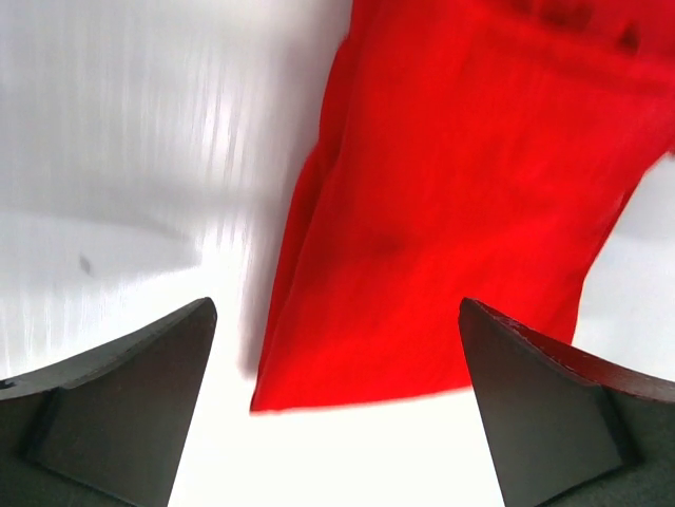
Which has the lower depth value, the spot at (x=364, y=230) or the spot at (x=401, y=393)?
The spot at (x=364, y=230).
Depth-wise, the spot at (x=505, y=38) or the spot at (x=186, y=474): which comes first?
The spot at (x=505, y=38).
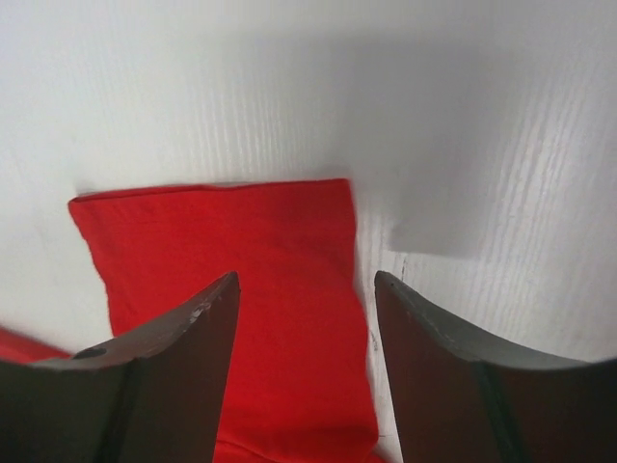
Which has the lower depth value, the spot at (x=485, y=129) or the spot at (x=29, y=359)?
The spot at (x=485, y=129).
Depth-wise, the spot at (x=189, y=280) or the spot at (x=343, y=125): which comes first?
The spot at (x=343, y=125).
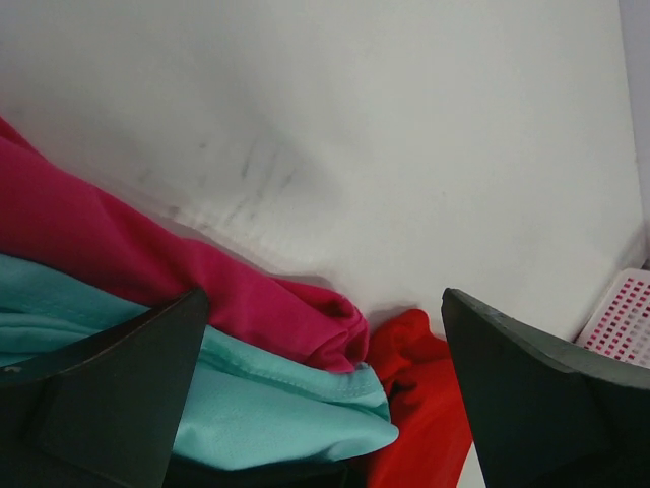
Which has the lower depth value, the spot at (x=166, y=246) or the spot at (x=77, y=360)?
The spot at (x=77, y=360).
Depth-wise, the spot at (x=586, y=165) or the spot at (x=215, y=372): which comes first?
The spot at (x=215, y=372).
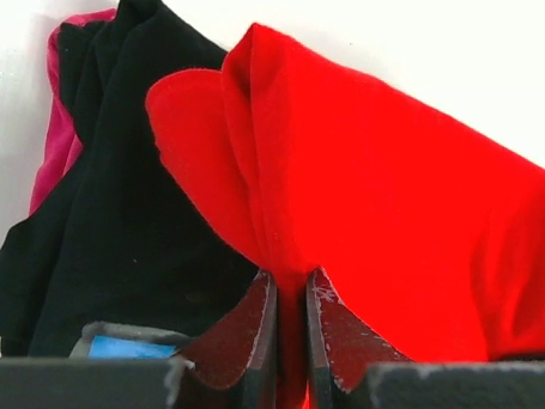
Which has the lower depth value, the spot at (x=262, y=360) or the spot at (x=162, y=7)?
The spot at (x=262, y=360).
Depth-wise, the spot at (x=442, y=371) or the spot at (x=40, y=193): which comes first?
The spot at (x=442, y=371).
